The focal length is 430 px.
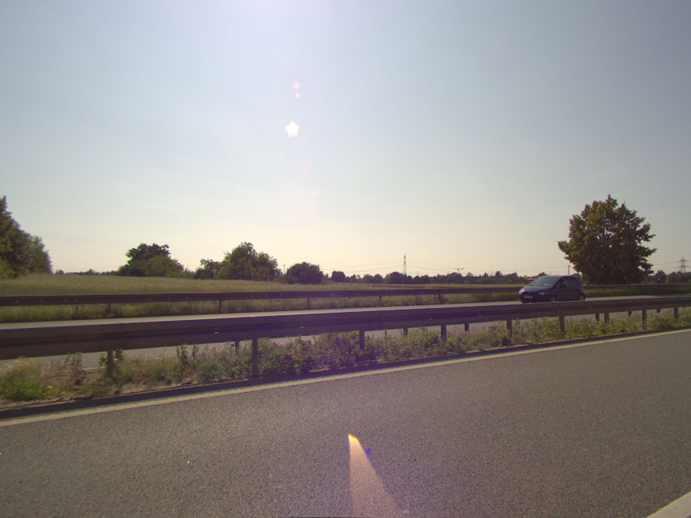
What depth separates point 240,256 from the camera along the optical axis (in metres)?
52.2

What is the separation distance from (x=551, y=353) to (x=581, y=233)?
3535 cm

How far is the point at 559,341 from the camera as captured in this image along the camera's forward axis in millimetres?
8714

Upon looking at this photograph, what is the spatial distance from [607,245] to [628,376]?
36.3 m

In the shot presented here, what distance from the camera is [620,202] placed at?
128ft

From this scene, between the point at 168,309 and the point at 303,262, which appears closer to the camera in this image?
the point at 168,309

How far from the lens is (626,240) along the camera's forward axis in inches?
1432

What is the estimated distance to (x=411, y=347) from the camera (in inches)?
304

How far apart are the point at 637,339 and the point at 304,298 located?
41.5ft

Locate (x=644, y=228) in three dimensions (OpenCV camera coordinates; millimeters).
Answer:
(26376, -2572, 38907)

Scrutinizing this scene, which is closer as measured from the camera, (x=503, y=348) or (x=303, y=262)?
(x=503, y=348)

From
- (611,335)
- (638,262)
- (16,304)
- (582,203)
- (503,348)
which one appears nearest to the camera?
(503,348)

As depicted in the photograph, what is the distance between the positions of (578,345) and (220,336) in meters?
6.67

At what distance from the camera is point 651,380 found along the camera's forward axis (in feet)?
19.2

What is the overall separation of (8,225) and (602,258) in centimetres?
4708

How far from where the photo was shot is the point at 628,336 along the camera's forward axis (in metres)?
9.32

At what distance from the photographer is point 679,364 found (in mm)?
6768

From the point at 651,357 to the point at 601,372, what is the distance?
5.89ft

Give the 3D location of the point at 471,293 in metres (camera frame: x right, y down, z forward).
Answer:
(7.19, 1.89, 24.70)

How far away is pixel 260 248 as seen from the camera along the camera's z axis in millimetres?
57743

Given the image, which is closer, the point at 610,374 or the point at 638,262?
the point at 610,374

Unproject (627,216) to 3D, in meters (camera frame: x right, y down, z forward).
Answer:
(25.10, -3.60, 39.17)

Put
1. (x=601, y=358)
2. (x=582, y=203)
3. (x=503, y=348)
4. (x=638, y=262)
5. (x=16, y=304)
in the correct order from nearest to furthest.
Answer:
(x=601, y=358) → (x=503, y=348) → (x=16, y=304) → (x=638, y=262) → (x=582, y=203)
